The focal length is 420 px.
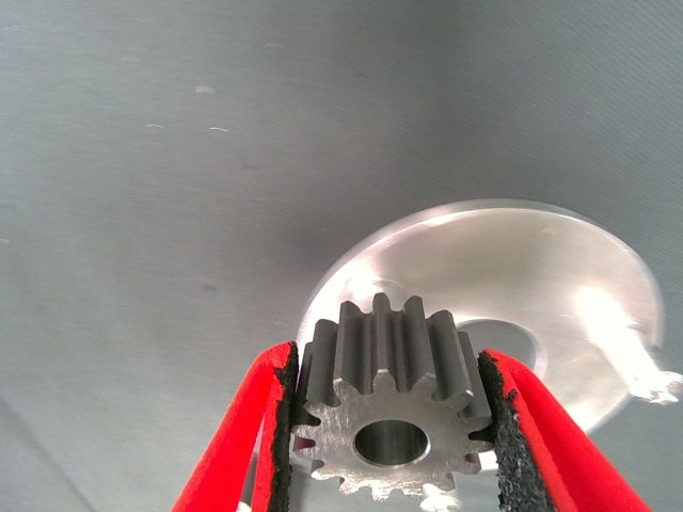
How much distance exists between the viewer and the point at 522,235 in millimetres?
130

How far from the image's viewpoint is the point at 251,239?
13.7 centimetres

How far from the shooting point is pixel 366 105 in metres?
0.115

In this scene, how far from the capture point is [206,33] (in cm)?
10.6

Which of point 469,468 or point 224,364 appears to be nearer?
point 469,468

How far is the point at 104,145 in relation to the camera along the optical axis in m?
0.121

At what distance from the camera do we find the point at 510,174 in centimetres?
12.6

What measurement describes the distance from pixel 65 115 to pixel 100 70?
1.8cm

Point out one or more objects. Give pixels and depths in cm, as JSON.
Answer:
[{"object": "disc", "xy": [534, 282], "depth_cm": 13.8}, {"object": "gear", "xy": [390, 410], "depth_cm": 7.7}]

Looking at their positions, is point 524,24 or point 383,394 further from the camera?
point 524,24

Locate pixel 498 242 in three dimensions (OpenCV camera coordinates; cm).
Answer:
(4.7, -0.6, 13.1)

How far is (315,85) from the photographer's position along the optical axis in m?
0.113

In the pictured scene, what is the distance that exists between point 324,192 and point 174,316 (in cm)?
7.5

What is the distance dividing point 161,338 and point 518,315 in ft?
0.437

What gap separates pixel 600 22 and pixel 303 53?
7.7cm

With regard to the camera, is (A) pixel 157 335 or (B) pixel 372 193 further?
(A) pixel 157 335

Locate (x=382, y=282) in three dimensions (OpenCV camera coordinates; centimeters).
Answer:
(1.1, 0.7, 13.7)

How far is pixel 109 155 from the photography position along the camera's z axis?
0.122 metres
